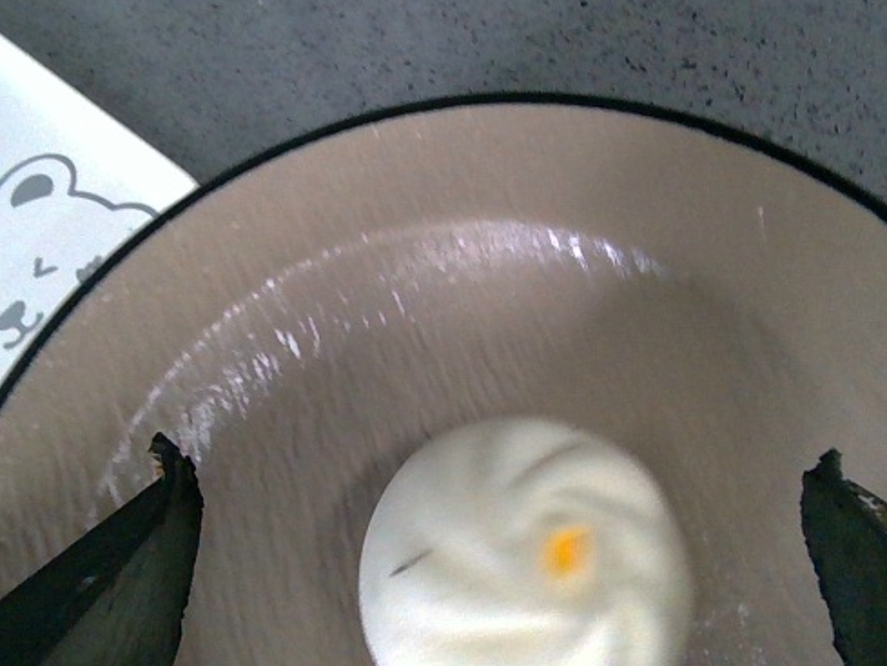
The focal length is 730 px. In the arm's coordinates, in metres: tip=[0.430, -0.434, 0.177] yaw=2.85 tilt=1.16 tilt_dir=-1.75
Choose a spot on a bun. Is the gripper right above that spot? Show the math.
Bun: pixel (525, 585)
Spot straight below the gripper: (507, 540)
Gap right in the picture ~ 0.002 m
Gap up in the picture ~ -0.008 m
Picture right, in the arm's axes = (cos(yaw), sin(yaw)) = (cos(2.85), sin(2.85)) = (-0.958, 0.287)
Picture up, in the arm's axes = (-sin(yaw), cos(yaw)) = (-0.287, -0.958)
Move = gap right * picture right + gap up * picture up = 0.002 * (-0.958, 0.287) + (-0.008) * (-0.287, -0.958) = (0.000, 0.008) m
Target = tip + move = (0.430, -0.434) + (0.000, 0.008) = (0.430, -0.426) m
Length of the move = sqrt(0.000**2 + 0.008**2) = 0.008 m
Lined up (within 0.02 m)? 0.008 < 0.02, so yes
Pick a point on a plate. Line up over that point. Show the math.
Plate: pixel (390, 313)
Spot straight below the gripper: (507, 540)
Gap right in the picture ~ -0.027 m
Gap up in the picture ~ 0.065 m
Picture right, in the arm's axes = (cos(yaw), sin(yaw)) = (cos(2.85), sin(2.85)) = (-0.958, 0.287)
Picture up, in the arm's axes = (-sin(yaw), cos(yaw)) = (-0.287, -0.958)
Move = gap right * picture right + gap up * picture up = -0.027 * (-0.958, 0.287) + 0.065 * (-0.287, -0.958) = (0.007, -0.070) m
Target = tip + move = (0.430, -0.434) + (0.007, -0.070) = (0.437, -0.504) m
Length of the move = sqrt(0.007**2 + (-0.070)**2) = 0.070 m
Lined up to begin with (within 0.02 m)? 0.070 >= 0.02, so no
